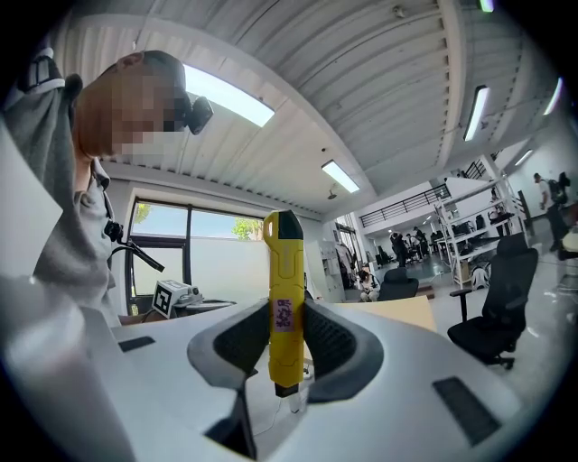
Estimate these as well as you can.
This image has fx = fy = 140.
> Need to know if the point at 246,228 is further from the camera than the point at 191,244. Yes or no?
Yes
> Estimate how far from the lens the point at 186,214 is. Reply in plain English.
Depth: 204 cm.
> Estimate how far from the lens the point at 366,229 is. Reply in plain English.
That's 555 cm.
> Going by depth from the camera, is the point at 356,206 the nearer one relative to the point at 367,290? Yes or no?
No
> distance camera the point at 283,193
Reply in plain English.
About 296 cm from the camera.
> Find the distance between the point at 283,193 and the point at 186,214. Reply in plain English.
I get 197 cm.
